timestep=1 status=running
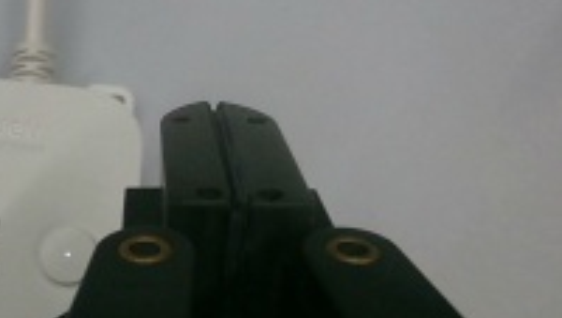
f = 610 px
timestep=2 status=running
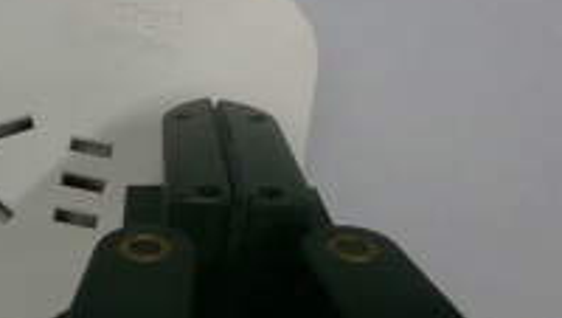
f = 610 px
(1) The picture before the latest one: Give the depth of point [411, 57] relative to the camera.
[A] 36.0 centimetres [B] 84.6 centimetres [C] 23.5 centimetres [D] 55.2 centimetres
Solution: [C] 23.5 centimetres
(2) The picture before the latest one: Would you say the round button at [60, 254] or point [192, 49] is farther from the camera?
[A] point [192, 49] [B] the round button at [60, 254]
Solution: [A] point [192, 49]
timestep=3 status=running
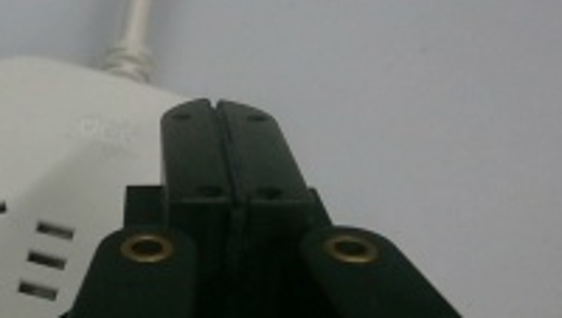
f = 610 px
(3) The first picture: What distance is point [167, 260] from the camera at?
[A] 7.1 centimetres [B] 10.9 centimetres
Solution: [A] 7.1 centimetres
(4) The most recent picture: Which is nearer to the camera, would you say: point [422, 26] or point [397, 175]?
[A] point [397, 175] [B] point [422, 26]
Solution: [A] point [397, 175]
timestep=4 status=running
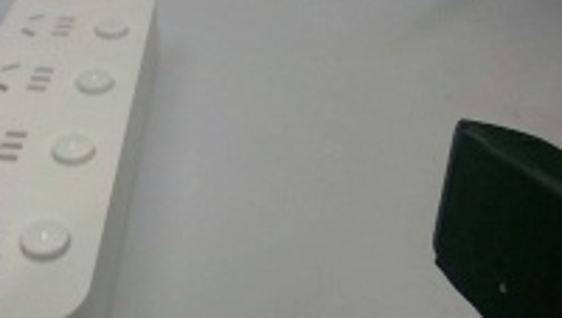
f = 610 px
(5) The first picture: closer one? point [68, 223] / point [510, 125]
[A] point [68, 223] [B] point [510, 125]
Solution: [A] point [68, 223]
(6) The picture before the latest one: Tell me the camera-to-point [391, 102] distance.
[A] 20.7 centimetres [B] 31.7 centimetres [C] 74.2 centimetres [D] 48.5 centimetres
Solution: [A] 20.7 centimetres
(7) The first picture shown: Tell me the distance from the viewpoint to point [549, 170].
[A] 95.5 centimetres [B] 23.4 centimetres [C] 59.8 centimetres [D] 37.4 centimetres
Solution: [B] 23.4 centimetres
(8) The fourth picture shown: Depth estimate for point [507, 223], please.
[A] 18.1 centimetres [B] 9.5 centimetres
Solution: [B] 9.5 centimetres
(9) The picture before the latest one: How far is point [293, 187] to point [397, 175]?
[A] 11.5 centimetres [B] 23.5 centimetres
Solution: [A] 11.5 centimetres
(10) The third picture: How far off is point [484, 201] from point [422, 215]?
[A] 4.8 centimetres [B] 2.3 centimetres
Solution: [B] 2.3 centimetres
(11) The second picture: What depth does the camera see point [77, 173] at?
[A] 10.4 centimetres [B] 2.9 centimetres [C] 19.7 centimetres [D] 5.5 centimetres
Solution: [A] 10.4 centimetres
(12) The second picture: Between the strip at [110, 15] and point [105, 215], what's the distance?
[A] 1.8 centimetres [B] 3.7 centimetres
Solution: [B] 3.7 centimetres
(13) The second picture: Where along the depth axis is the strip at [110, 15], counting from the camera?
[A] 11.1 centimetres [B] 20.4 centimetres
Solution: [A] 11.1 centimetres
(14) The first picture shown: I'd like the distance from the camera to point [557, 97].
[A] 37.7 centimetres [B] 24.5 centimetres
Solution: [B] 24.5 centimetres
